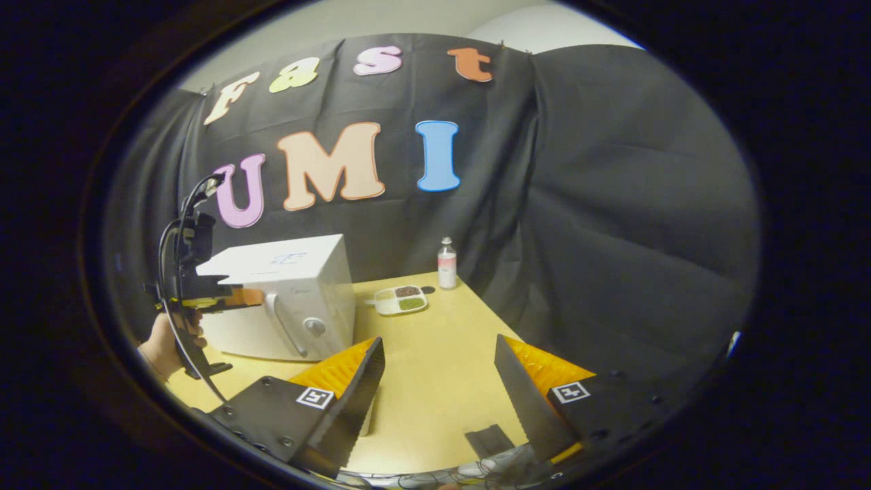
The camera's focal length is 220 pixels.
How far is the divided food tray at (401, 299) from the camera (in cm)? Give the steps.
Real size ≈ 17.1 cm
Edges: (372, 304), (426, 297)
Size in the image = √((426 − 372)² + (304 − 297)²) = 54 px
Distance = focal length × real size / size in the image = 220 × 17.1 / 54 = 69.7 cm
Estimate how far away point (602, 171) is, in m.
0.515
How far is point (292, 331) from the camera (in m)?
0.330
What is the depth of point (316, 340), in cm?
34.6
